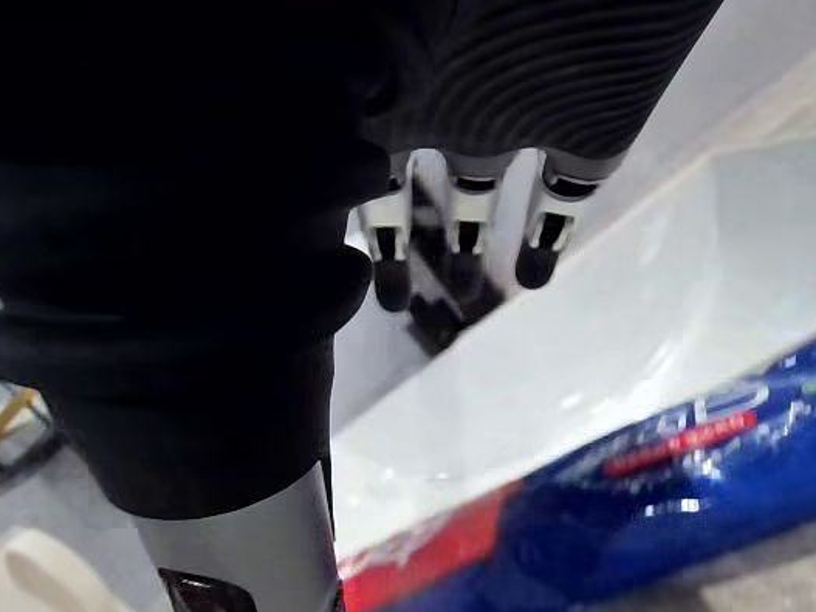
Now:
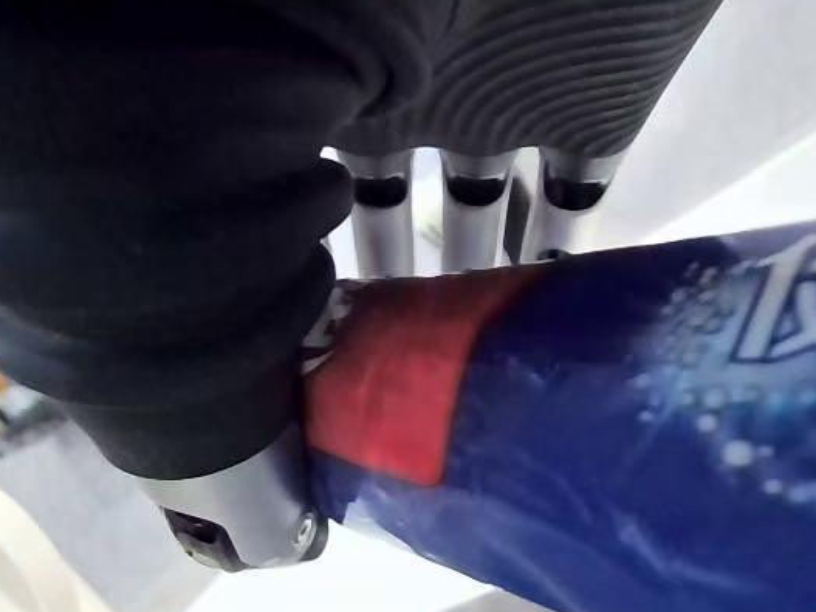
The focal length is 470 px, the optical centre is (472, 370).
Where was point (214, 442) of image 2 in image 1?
on the gripper
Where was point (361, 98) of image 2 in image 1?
on the gripper
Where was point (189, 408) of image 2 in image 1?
on the gripper
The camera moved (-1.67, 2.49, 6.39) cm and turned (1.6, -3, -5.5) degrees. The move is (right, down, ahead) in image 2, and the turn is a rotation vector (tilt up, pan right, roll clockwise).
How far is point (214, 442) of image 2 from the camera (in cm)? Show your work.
In image 1: it moves with the camera, so can't triangulate
Estimated depth ~ 7.2 cm
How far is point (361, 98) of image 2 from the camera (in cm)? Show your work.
In image 1: it moves with the camera, so can't triangulate
Estimated depth ~ 5.3 cm
